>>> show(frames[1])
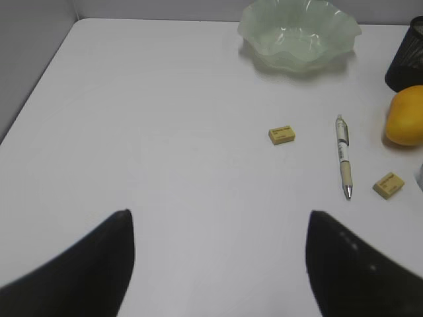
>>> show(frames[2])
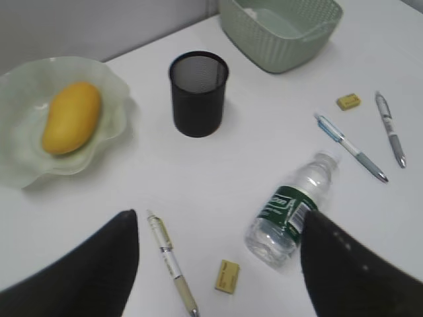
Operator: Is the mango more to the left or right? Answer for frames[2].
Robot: Left
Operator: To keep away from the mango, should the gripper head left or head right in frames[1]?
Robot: Left
